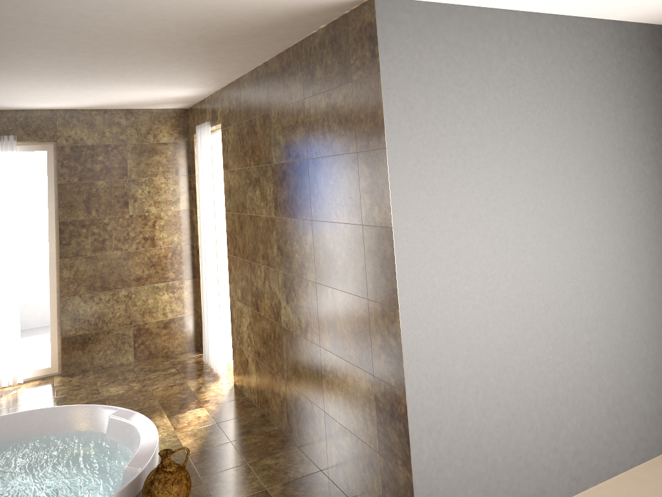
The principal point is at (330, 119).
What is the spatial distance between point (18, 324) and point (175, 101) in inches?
96.4

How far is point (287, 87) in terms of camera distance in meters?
3.56

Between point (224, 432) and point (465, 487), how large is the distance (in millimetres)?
1891

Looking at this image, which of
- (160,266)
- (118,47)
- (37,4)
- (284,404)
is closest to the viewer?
(37,4)

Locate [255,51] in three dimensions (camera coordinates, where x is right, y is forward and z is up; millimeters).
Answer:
(-485, 3570, 437)

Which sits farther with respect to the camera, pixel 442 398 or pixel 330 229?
pixel 330 229

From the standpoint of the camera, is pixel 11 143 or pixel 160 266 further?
pixel 160 266

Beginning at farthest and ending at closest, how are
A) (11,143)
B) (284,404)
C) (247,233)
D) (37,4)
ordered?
(11,143)
(247,233)
(284,404)
(37,4)

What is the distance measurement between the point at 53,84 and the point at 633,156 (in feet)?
13.1

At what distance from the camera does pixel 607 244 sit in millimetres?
3136

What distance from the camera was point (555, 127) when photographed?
306 centimetres

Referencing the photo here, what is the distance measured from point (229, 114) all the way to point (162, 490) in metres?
2.72

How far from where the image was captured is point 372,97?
2.64m

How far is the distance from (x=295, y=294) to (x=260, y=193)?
0.83 meters

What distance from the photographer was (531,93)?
301cm

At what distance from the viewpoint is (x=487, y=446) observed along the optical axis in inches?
103

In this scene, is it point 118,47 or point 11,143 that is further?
point 11,143

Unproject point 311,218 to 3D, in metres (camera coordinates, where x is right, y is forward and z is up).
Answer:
(-0.12, 3.28, -0.58)

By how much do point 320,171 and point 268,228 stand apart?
964mm

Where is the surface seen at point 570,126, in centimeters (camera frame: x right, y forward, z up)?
(134, 312, -4)

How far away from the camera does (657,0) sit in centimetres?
303

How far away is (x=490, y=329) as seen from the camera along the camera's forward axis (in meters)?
2.69

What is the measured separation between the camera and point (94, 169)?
5498mm
